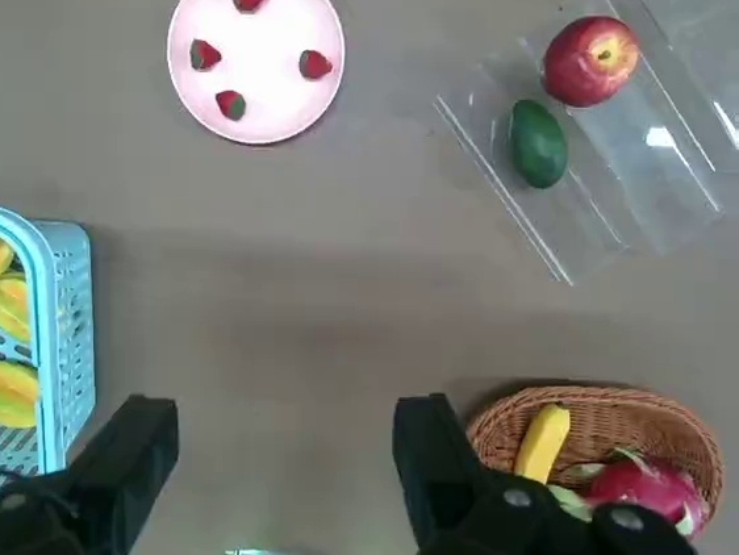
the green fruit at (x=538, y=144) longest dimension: 0.093 m.
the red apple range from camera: 0.443 m.
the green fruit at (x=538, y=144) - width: 0.055 m.
